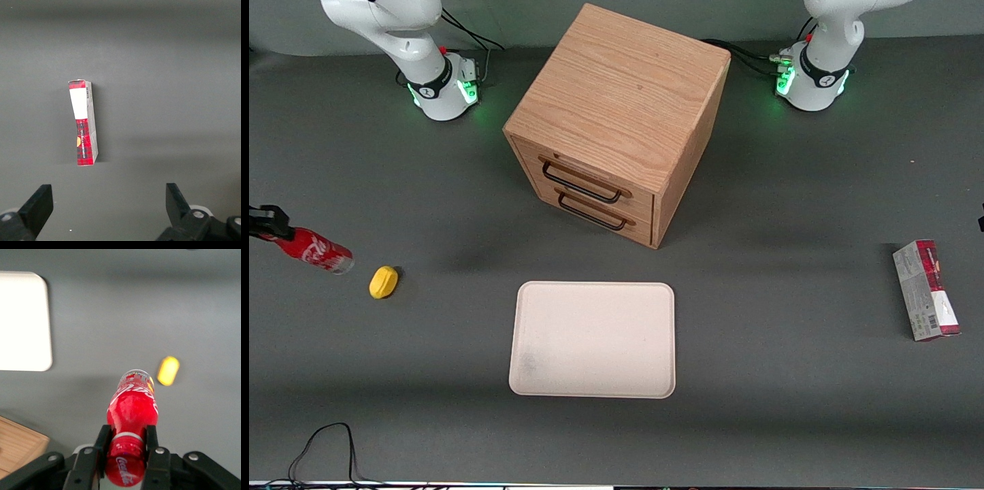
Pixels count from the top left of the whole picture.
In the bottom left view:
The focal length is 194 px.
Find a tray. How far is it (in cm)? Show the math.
Location: (13, 319)
Edge pixels: (14, 271), (14, 370)
Size in the image = 370 - 271 = 99 px
True size ~ 27.6 cm
Distance from the camera = focal length * true size / size in the image = 194 * 27.6 / 99 = 54.1 cm
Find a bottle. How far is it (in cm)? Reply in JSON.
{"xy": [131, 411], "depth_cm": 15.7}
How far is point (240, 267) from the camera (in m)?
0.524
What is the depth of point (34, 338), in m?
0.556
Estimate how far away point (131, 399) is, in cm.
17.0
